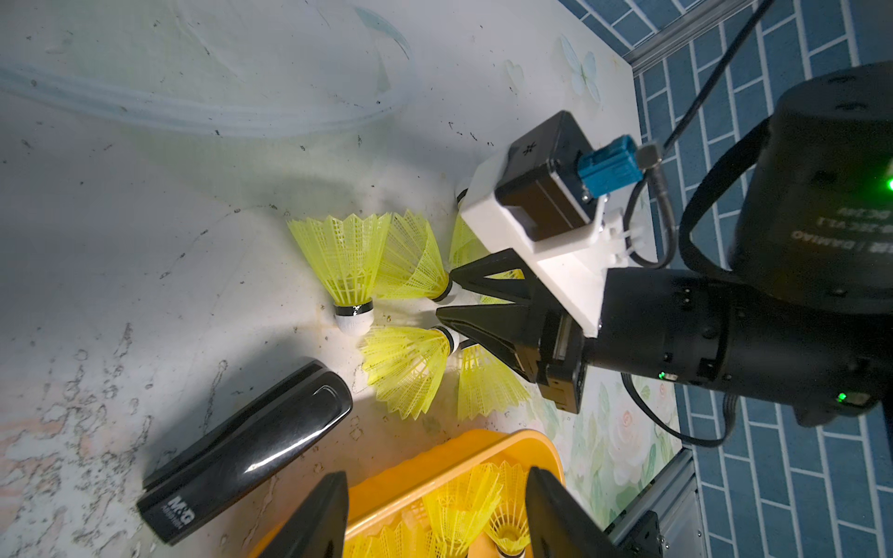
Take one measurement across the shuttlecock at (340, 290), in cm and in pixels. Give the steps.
Actual size ≈ 7.1 cm
Endpoints: (339, 220), (342, 331)
Size in pixels = √((342 - 339)² + (331 - 220)²) = 111 px
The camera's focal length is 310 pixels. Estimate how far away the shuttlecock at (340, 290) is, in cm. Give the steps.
Depth = focal length · actual size / size in pixels = 310 · 7.1 / 111 = 19.8 cm
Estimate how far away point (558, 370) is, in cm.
15.2
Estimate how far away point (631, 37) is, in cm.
55.0
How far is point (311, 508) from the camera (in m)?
0.08
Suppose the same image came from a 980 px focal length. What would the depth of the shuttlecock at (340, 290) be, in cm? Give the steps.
Depth = focal length · actual size / size in pixels = 980 · 7.1 / 111 = 62.7 cm
